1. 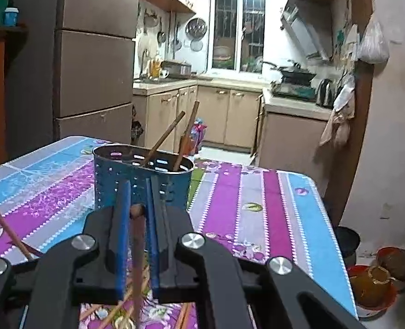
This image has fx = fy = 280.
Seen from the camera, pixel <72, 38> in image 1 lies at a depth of 91.6 cm.
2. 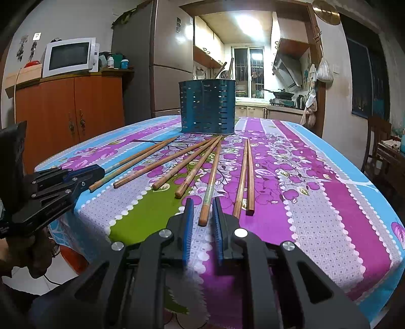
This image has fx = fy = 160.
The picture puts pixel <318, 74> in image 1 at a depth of 235.0 cm.
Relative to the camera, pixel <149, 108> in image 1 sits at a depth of 193.0 cm.
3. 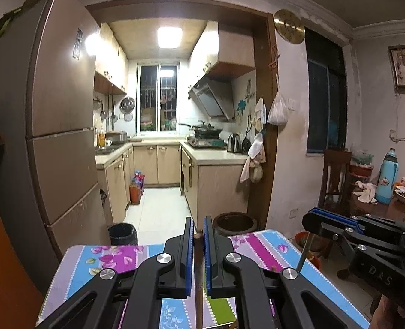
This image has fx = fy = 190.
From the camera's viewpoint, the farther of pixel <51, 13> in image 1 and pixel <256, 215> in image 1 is pixel <51, 13> in image 1.
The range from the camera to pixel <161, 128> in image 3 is 339.1 cm.
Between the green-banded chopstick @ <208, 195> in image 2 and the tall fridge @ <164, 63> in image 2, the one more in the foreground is the green-banded chopstick.
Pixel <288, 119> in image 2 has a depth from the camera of 148.3 cm.
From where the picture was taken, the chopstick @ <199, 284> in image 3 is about 11.9 cm away.
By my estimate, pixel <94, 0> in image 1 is 96.4 cm from the camera.
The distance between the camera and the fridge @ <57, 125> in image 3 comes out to 58.8 cm.
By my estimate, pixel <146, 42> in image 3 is 216.7 cm from the camera.
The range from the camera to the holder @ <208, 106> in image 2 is 35.6 cm.
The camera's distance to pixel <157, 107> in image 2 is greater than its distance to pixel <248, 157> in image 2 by 78.3 cm.
